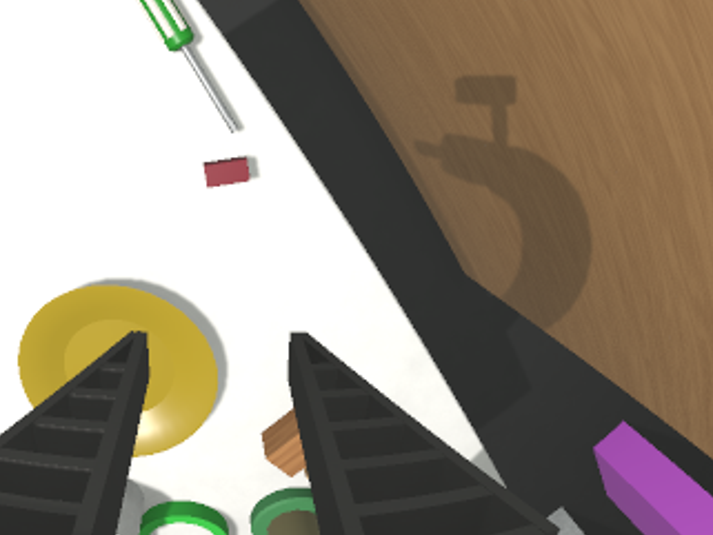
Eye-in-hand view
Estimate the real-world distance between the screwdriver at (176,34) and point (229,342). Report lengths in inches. roughly 10.4 in
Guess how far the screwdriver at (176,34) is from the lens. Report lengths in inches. roughly 13.2 in
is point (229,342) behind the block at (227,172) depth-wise yes
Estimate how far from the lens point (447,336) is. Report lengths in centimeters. roughly 148.3 cm
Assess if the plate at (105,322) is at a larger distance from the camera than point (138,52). yes
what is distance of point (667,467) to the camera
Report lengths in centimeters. roughly 160.3 cm
